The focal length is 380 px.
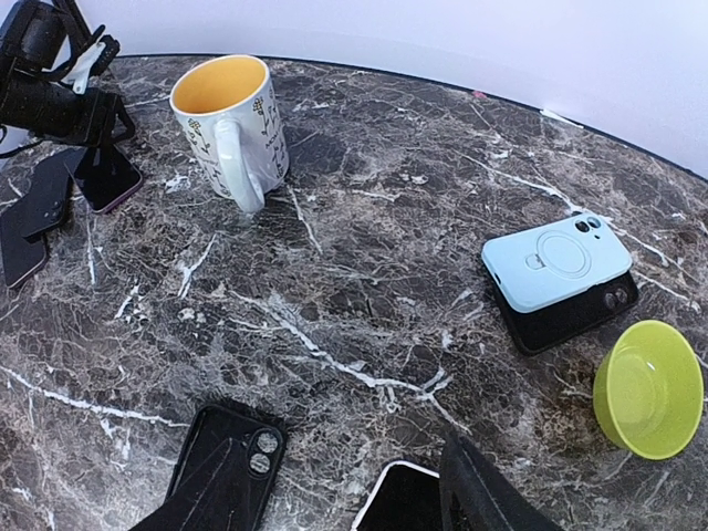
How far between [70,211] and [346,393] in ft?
1.280

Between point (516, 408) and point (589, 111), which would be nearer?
point (516, 408)

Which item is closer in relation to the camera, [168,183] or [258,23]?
[168,183]

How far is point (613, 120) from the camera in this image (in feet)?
1.316

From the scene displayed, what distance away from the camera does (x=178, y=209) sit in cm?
36.9

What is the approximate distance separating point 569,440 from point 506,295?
13.6 cm

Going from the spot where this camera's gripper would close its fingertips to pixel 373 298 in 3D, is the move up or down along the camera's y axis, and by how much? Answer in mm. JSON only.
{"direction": "up", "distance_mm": 25}

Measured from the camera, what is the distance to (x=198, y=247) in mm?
347

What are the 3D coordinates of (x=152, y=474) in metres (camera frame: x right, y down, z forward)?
(-0.157, 0.170, 0.252)

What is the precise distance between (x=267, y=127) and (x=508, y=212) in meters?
0.241

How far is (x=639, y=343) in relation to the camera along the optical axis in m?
0.250

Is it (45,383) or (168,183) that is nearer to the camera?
(45,383)

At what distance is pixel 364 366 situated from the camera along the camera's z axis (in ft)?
0.953

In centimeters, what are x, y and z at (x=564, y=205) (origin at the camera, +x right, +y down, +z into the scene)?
(23.4, -6.5, 35.3)

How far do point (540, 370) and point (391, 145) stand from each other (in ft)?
0.885

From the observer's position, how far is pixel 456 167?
377 millimetres

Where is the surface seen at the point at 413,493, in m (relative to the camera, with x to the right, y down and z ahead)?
(0.050, 0.163, 0.235)

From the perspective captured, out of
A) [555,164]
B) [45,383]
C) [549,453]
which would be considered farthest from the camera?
[555,164]

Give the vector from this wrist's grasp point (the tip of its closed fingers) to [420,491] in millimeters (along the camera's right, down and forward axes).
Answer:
(55, 109, 142)

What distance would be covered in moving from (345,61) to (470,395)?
1.499 feet

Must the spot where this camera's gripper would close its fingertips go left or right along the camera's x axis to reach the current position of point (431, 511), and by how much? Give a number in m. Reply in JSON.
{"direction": "right", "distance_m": 0.063}

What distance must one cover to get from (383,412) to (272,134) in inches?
9.77

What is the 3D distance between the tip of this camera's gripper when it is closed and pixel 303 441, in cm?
19.2

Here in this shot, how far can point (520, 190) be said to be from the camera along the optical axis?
362 millimetres

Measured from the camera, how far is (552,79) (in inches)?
15.58

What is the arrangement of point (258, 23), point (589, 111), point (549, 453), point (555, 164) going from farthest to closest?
1. point (258, 23)
2. point (589, 111)
3. point (555, 164)
4. point (549, 453)

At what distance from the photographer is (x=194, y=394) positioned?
0.932 feet
